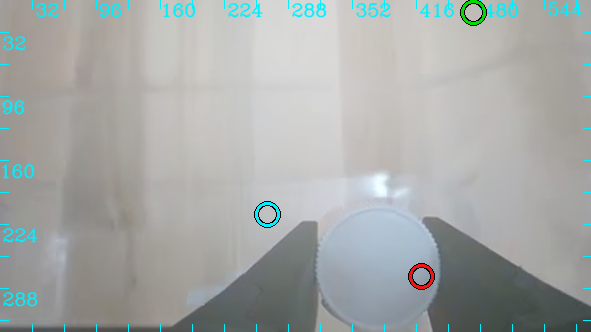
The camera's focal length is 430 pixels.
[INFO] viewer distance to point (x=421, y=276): 3.7 in
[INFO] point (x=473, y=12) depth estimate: 9.2 in
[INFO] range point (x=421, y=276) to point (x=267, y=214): 4.6 in
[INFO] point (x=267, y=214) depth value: 8.1 in
